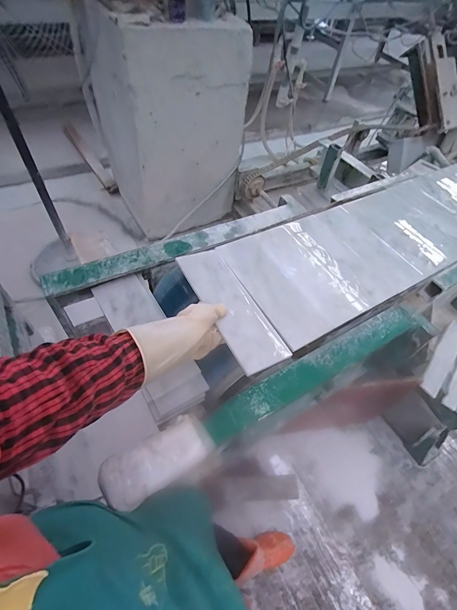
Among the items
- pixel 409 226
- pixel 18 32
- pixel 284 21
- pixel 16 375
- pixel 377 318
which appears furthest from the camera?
pixel 284 21

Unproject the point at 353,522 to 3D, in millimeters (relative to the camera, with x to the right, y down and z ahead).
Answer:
(438, 761, 1039)

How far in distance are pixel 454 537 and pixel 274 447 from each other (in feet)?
2.220

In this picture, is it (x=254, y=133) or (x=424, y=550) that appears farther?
(x=254, y=133)

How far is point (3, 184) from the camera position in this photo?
6.074 feet

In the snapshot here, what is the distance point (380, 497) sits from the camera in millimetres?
1089

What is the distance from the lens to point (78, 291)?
2.208 feet

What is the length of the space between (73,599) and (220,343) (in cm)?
40.3

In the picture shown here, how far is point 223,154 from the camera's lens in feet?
5.055

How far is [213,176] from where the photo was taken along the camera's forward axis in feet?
5.234

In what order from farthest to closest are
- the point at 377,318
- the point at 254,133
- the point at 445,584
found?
the point at 254,133
the point at 445,584
the point at 377,318

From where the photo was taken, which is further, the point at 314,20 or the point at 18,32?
the point at 314,20

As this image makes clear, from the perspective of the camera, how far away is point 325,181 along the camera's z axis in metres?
1.434

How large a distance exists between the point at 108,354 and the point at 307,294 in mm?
441

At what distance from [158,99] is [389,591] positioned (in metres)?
1.890

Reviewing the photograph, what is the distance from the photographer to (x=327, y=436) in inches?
46.51

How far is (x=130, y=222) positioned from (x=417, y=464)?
1770mm

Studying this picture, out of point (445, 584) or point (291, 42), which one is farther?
point (291, 42)

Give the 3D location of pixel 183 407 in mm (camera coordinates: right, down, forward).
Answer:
(-85, 196, 580)

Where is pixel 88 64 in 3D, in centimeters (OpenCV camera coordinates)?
(-54.1, -92.6, 121.1)

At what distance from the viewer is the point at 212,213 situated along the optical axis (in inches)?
68.70

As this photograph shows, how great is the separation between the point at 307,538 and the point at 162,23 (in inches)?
72.69

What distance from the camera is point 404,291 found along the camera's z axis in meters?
0.686
